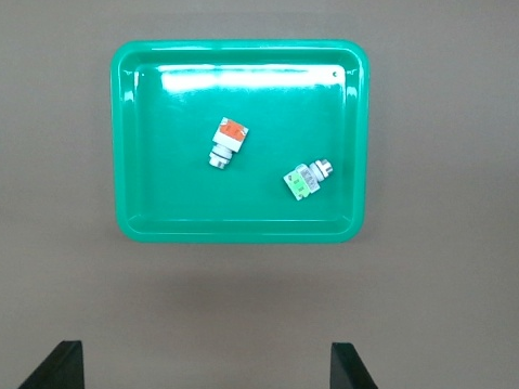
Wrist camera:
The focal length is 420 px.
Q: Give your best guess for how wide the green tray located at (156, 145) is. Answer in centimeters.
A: 33.1 centimeters
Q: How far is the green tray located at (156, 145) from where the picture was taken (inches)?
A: 22.8 inches
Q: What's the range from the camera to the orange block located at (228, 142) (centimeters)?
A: 54.1 centimeters
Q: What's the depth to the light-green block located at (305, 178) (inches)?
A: 21.6 inches
